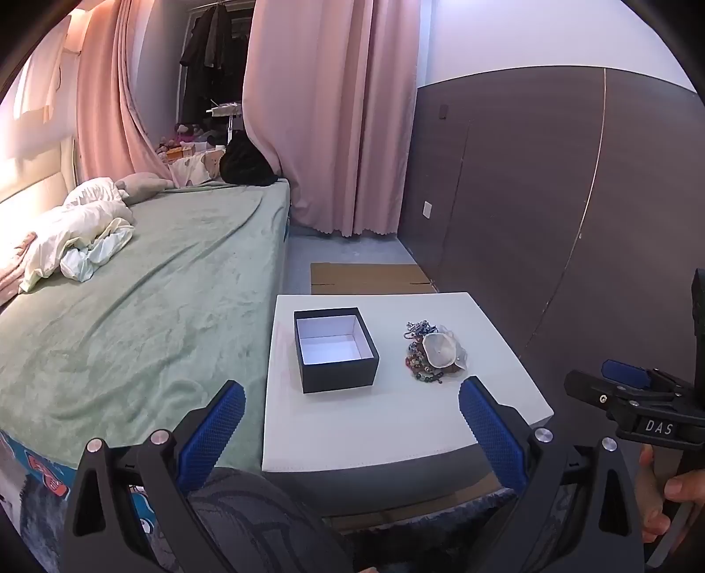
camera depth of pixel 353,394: 0.37m.
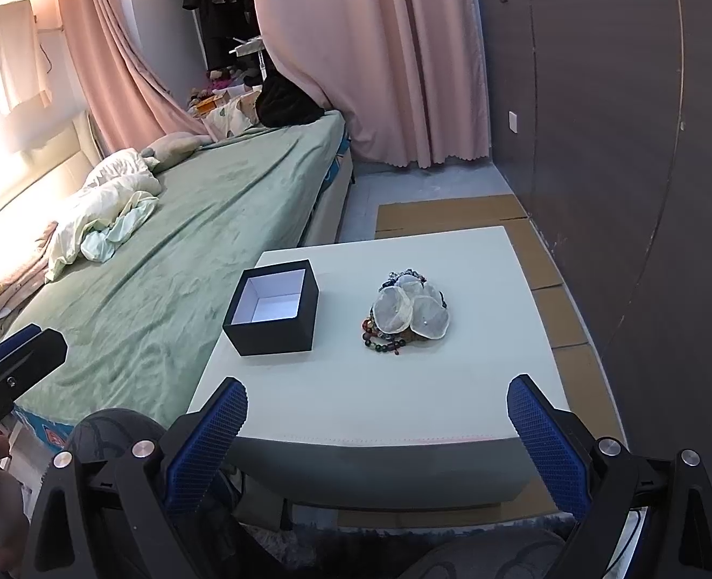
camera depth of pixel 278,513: 0.57m.
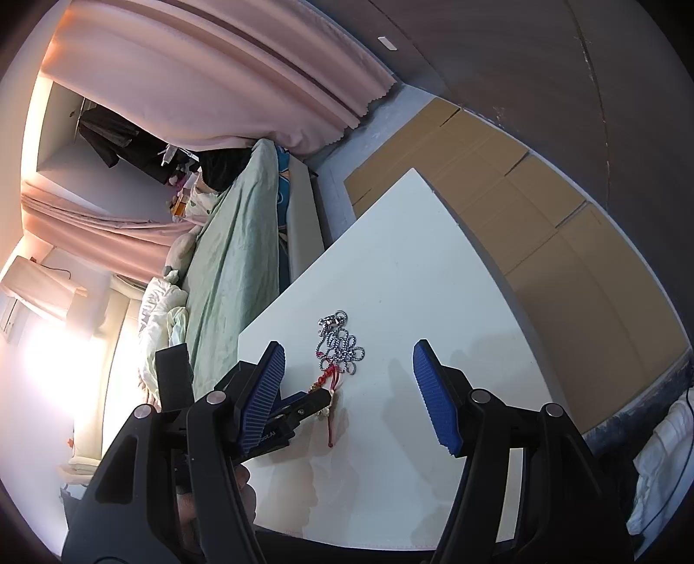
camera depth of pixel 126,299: 1.97m.
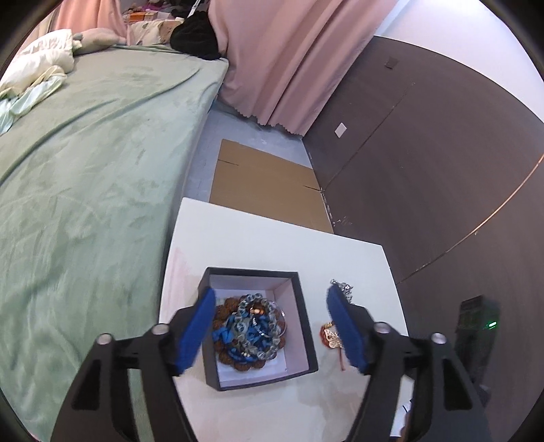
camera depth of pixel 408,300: 0.65m.
